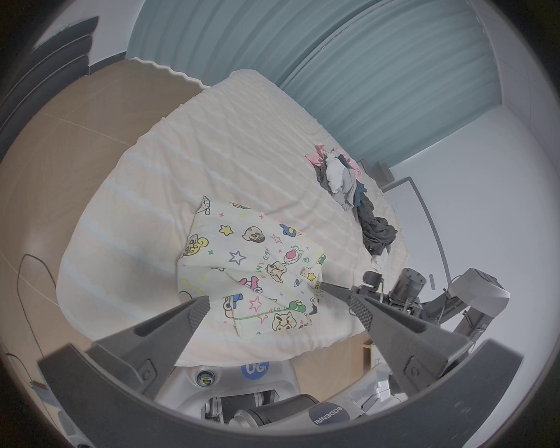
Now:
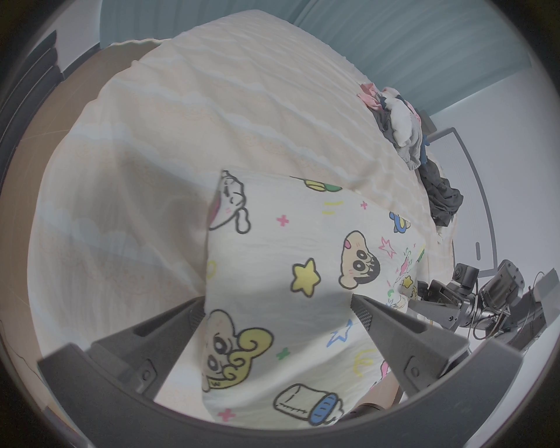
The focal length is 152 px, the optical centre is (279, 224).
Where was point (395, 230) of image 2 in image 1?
[284, 232]
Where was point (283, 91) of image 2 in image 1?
[243, 158]
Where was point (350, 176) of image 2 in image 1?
[272, 208]
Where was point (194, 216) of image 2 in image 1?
[190, 209]
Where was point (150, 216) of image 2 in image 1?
[174, 205]
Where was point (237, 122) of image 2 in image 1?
[213, 175]
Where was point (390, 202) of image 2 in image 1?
[303, 227]
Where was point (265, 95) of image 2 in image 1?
[231, 161]
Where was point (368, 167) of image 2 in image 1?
[289, 204]
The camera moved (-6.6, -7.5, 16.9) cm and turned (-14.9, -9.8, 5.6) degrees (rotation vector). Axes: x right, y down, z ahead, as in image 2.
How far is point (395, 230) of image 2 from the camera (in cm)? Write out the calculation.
In image 1: (284, 232)
Lens distortion: too large to triangulate
Depth ≈ 14.1 cm
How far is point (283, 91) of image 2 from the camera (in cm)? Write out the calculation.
In image 1: (243, 158)
Lens distortion: too large to triangulate
Depth ≈ 18.0 cm
